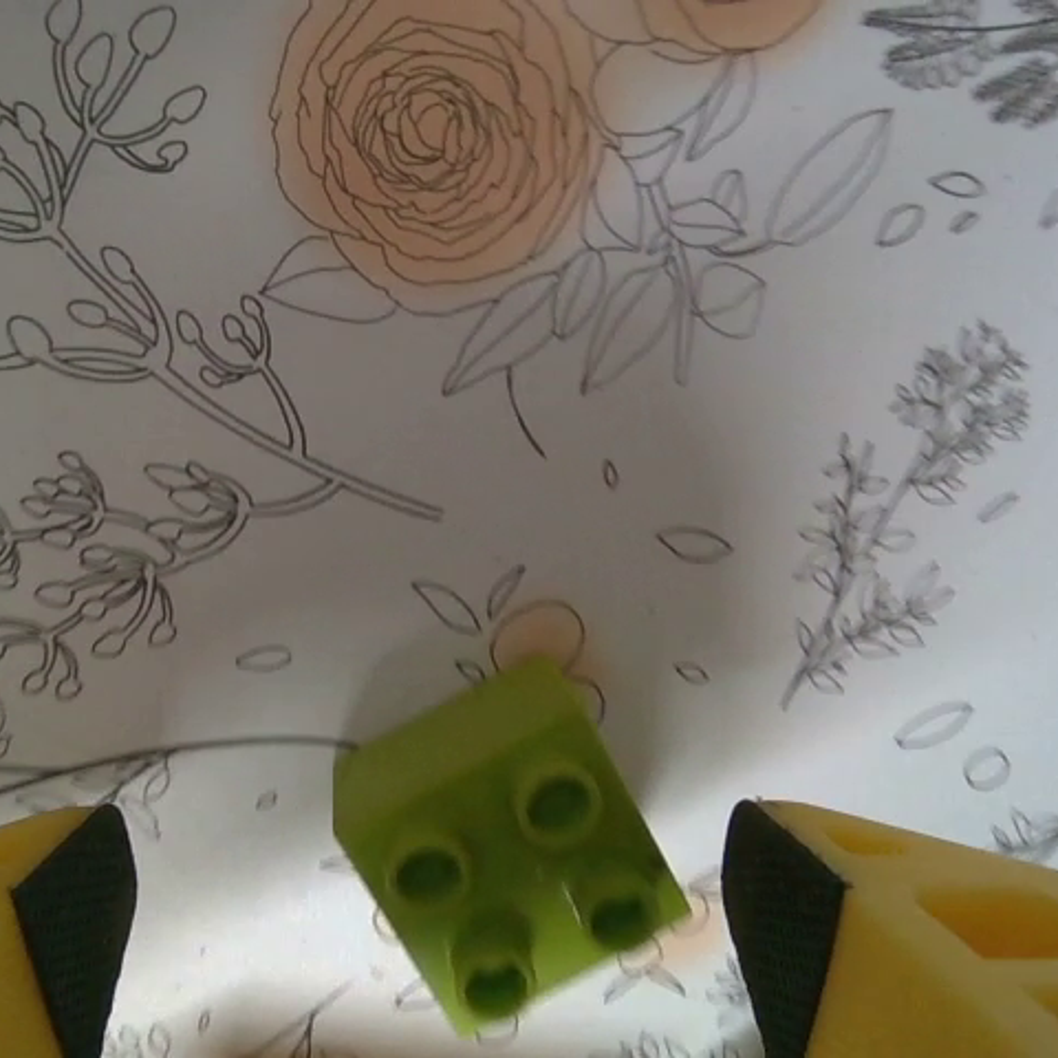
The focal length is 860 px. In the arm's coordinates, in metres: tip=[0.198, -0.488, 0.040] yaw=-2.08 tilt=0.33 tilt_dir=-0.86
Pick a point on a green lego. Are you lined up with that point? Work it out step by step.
Green lego: at (503, 876)
Where the gripper would land: (427, 844)
Offset right in the picture ≈ 0.008 m
Offset up in the picture ≈ -0.005 m
Picture right, in the arm's axes = (cos(yaw), sin(yaw)) = (cos(-2.08), sin(-2.08)) = (-0.487, -0.873)
Picture up, in the arm's axes = (-sin(yaw), cos(yaw)) = (0.873, -0.487)
Move = offset right · picture right + offset up · picture up = 0.008 · (-0.487, -0.873) + (-0.005) · (0.873, -0.487) = (-0.008, -0.005) m
Goal = tip + move = (0.198, -0.488) + (-0.008, -0.005) = (0.190, -0.493) m
Distance to move = √((-0.008)² + (-0.005)²) = 0.009 m
Lined up (within 0.02 m)? 0.009 < 0.02, so yes
